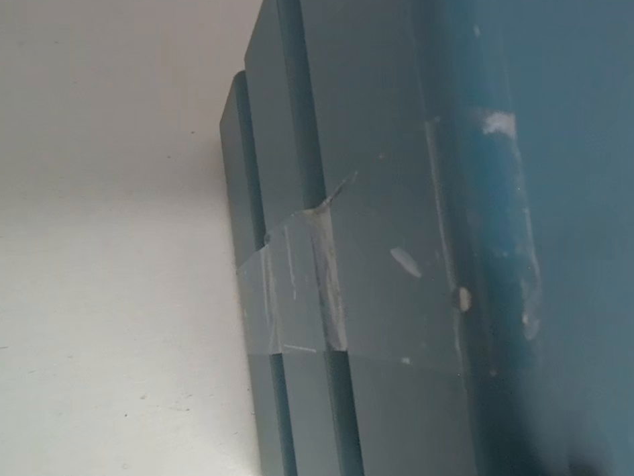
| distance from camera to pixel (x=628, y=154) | 0.10 meters |
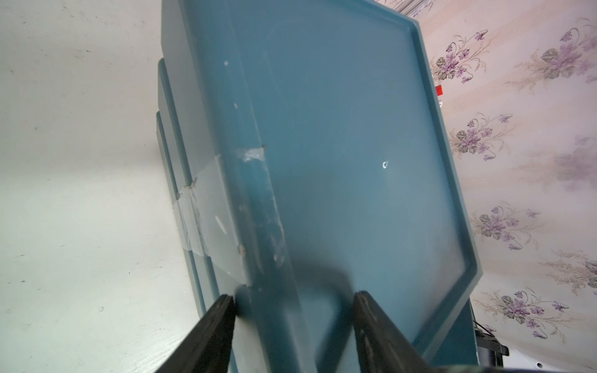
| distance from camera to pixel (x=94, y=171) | 0.22 meters |
